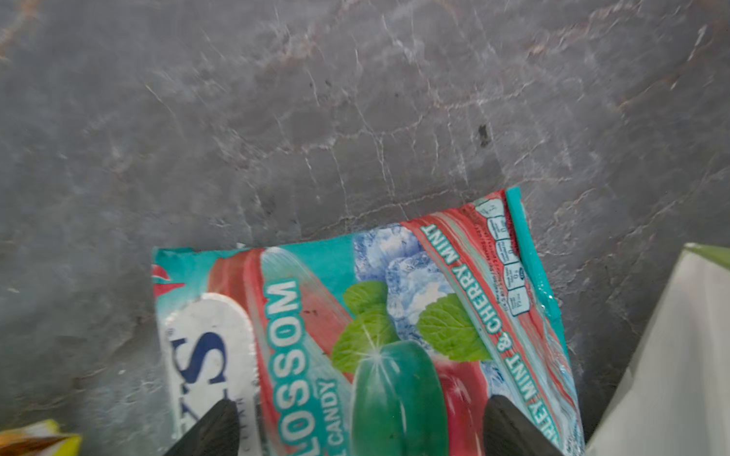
depth from camera for the spot at (550,110)
A rough figure will do. Answer: I'd estimate 15 cm.
I'm wondering how far the spot at (550,110) is from the spot at (540,162). A rough figure will do. Answer: About 2 cm.
The spot at (505,226) — depth? A rough figure will do. Answer: 12 cm or so.
From the viewpoint of this shot, is the spot at (379,275) under 5.3 cm away? Reply YES or NO. Answer: NO
Going by depth from the camera, is the spot at (426,414) the nearer one relative to the spot at (540,162)? Reply YES or NO. Answer: YES
What depth does the camera see the spot at (660,126) at? A rough figure will do. Answer: 15 cm, roughly.
